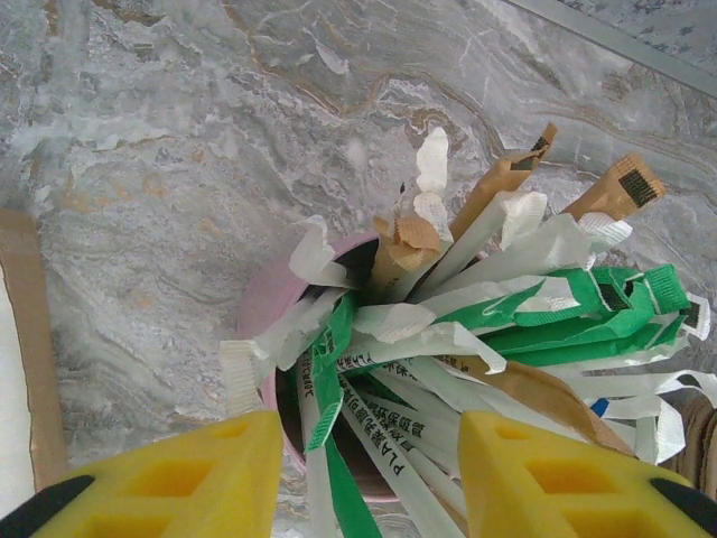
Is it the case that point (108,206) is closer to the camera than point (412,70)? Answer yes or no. Yes.
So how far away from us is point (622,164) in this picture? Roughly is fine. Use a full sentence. Seen from the camera, point (622,164) lies at a depth of 12 cm.
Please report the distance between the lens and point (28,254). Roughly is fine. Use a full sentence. Point (28,254) lies at roughly 24 cm from the camera.
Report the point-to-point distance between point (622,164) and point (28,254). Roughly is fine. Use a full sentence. The vector from point (622,164) to point (28,254) has a length of 29 cm.
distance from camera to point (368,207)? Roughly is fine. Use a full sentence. The picture puts point (368,207) at a depth of 33 cm.
